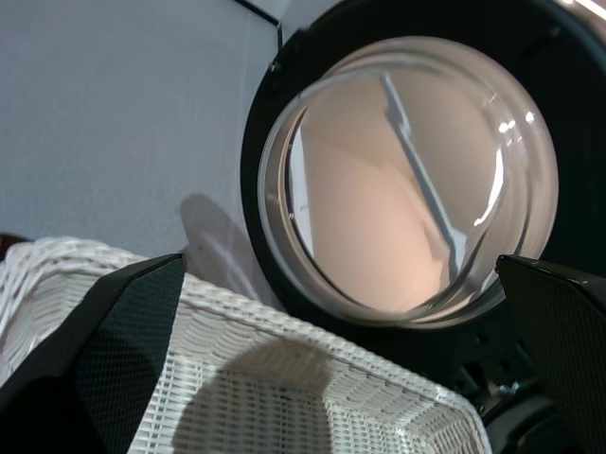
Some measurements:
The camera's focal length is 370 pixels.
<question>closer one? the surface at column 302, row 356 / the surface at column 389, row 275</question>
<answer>The surface at column 302, row 356</answer>
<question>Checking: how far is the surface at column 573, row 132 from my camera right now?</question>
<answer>0.274 metres</answer>
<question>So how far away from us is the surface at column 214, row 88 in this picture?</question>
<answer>1.073 metres</answer>
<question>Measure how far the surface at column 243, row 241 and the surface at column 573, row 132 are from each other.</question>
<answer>0.632 metres</answer>
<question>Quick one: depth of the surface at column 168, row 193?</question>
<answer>0.759 metres</answer>
